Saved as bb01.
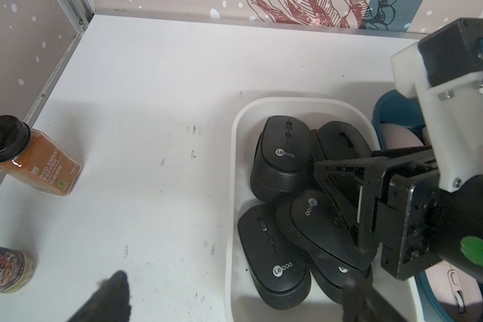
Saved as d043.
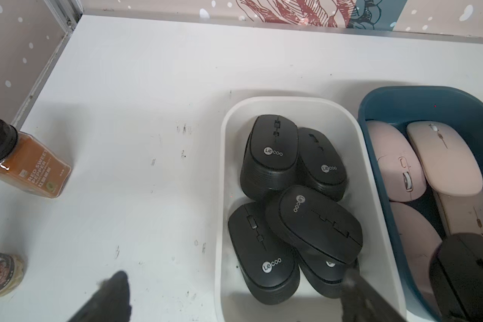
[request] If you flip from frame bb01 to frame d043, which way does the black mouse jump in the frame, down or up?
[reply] Up
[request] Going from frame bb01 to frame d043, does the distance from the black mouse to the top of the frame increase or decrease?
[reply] Decrease
